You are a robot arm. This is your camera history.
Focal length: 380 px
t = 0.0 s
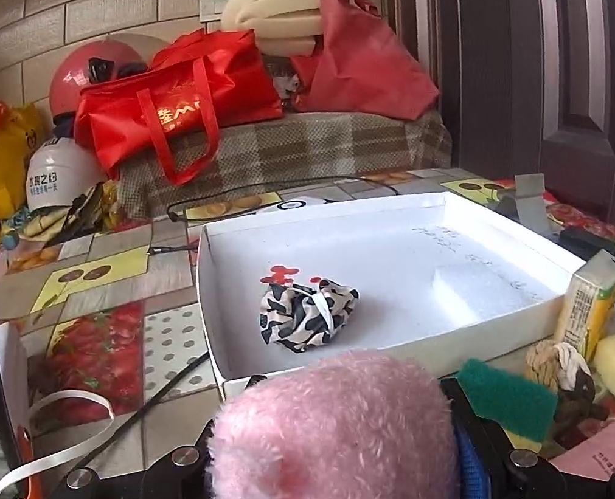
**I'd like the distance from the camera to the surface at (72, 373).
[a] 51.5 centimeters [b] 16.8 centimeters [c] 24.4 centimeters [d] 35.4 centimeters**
[c]

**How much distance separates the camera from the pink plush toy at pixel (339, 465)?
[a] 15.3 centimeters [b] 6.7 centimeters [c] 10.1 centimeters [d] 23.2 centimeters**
[b]

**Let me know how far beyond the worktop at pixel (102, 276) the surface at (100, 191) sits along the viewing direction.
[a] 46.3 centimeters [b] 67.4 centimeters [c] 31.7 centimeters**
[c]

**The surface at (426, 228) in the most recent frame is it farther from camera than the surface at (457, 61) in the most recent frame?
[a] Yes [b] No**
[b]

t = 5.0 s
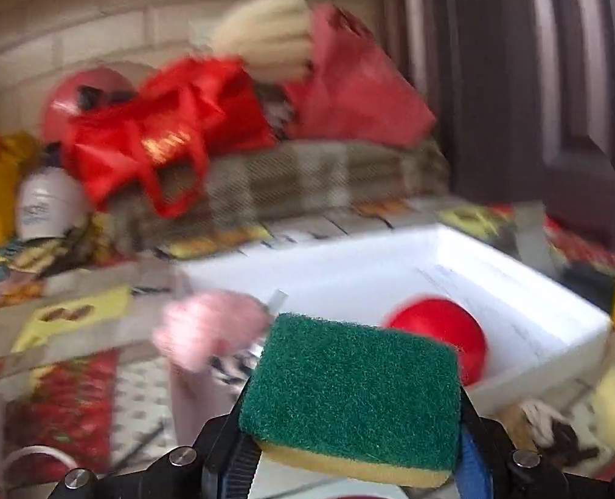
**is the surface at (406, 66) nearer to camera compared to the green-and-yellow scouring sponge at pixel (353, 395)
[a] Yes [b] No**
[b]

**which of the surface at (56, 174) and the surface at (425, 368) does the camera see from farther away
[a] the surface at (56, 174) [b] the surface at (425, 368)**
[a]

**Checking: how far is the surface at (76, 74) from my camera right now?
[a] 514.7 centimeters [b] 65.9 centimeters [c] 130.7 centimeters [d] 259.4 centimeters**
[b]

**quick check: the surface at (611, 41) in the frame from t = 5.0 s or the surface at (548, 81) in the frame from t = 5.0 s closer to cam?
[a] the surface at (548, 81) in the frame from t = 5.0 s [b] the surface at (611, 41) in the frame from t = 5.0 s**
[b]

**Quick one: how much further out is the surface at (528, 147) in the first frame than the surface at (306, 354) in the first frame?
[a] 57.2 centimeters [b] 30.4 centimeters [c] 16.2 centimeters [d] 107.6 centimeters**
[a]

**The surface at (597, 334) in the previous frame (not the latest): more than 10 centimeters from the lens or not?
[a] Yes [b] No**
[a]

